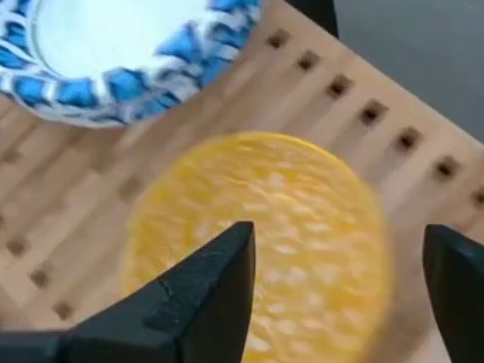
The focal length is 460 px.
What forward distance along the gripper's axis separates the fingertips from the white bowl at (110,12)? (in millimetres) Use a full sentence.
The approach depth from the fingertips to the white bowl at (110,12) is about 208 millimetres.
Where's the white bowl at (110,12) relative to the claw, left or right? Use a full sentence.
Compared with the jaws, the white bowl at (110,12) is off to the left.
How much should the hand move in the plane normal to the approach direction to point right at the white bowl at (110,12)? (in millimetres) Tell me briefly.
It's 132 millimetres to the left and 43 millimetres up.
